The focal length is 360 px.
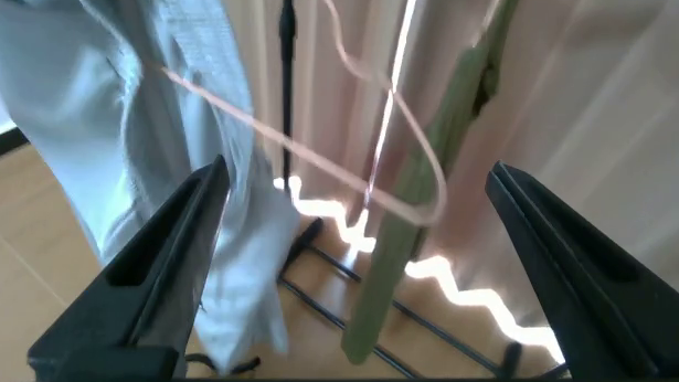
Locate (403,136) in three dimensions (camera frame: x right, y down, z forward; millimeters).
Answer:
(165, -141, 936)

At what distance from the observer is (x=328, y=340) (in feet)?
3.47

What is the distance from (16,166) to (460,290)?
1781 mm

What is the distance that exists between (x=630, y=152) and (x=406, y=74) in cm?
46.1

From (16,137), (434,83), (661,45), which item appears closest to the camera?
(661,45)

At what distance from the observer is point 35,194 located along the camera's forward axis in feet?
4.44

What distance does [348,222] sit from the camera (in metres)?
1.29

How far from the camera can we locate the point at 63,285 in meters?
1.15

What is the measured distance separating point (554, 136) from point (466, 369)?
0.70 metres

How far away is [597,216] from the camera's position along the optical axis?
809 millimetres

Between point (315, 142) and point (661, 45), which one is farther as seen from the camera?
point (315, 142)

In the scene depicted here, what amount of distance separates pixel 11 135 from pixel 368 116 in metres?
1.57

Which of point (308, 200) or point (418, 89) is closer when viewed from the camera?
point (418, 89)

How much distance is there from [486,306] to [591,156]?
0.61m

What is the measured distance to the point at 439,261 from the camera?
1.22m

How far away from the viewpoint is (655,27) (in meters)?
0.55

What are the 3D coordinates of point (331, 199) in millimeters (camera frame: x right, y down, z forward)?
(-29, 31, 1322)

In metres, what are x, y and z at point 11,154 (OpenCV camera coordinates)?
(-1.366, -0.154, 1.465)

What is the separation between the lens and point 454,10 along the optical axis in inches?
26.52

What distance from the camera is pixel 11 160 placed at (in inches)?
56.84

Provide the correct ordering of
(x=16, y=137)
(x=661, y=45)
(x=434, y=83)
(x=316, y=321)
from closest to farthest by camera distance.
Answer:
(x=661, y=45)
(x=434, y=83)
(x=316, y=321)
(x=16, y=137)

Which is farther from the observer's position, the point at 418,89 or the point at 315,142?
the point at 315,142

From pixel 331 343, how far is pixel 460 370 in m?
0.38
